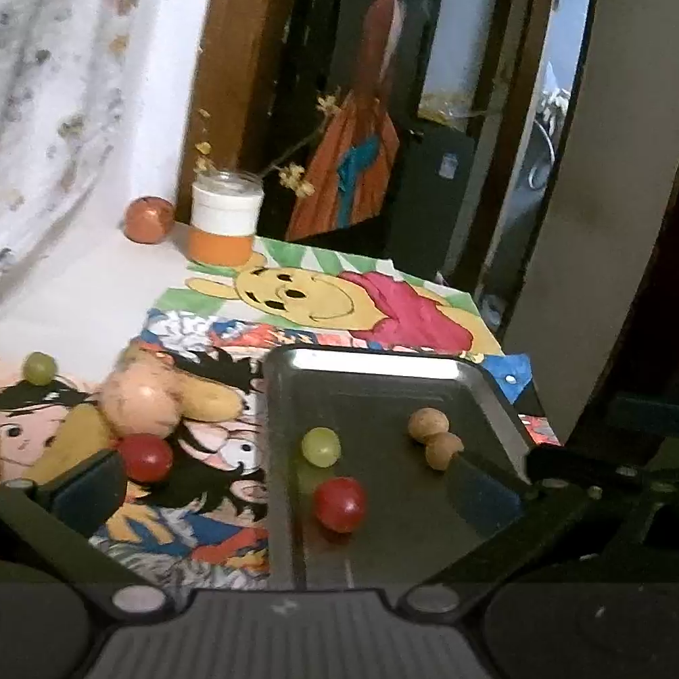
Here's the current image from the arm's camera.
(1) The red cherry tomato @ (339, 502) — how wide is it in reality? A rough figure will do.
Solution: That'd be about 3 centimeters.
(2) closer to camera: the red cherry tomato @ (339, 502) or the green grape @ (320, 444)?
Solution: The closer one is the red cherry tomato.
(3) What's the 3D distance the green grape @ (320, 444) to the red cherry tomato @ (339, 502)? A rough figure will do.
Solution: About 6 centimeters apart.
